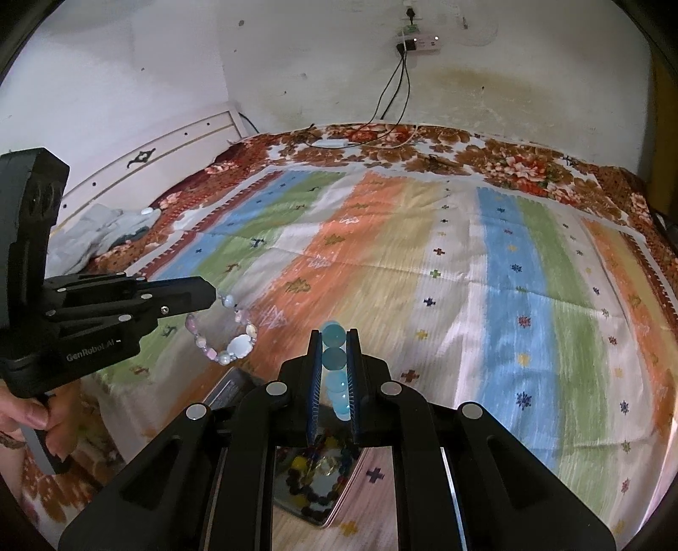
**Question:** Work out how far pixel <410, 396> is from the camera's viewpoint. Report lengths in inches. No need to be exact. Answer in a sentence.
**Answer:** Pixel <410, 396> has a depth from the camera of 3 in.

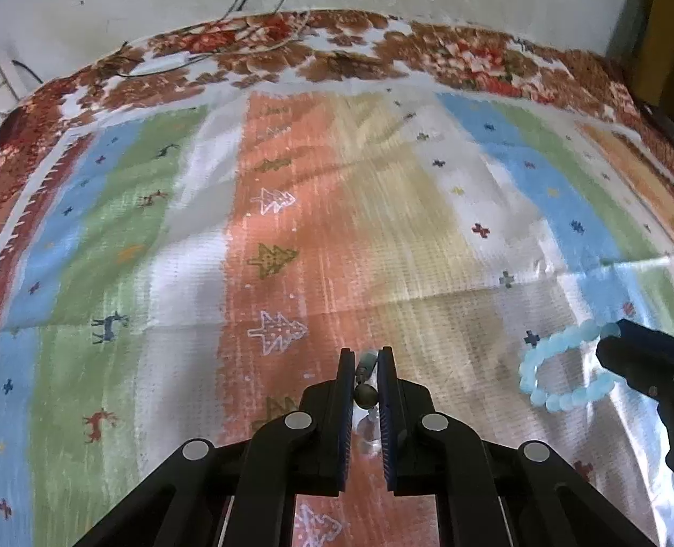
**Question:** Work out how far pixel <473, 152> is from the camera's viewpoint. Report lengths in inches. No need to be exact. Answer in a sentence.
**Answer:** Pixel <473, 152> has a depth from the camera of 15 in.

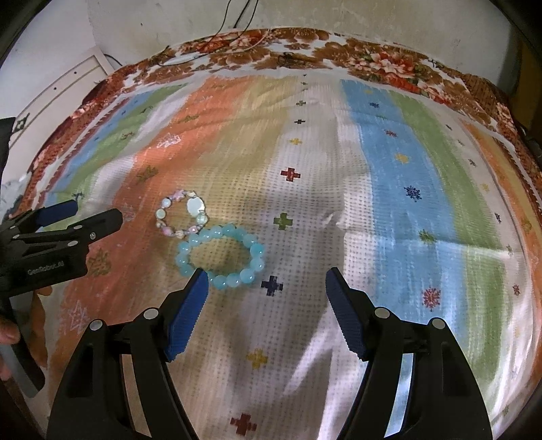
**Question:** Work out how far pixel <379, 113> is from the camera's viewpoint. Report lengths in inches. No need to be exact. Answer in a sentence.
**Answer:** Pixel <379, 113> has a depth from the camera of 11 in.

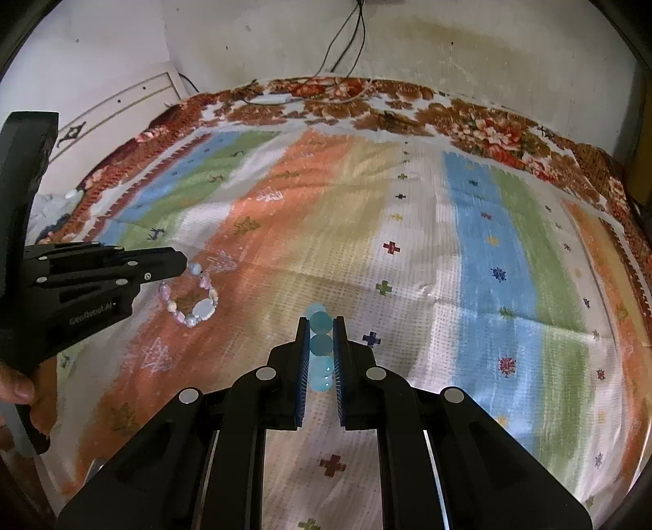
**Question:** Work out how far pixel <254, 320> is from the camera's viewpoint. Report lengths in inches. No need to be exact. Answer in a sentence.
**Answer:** Pixel <254, 320> has a depth from the camera of 9 in.

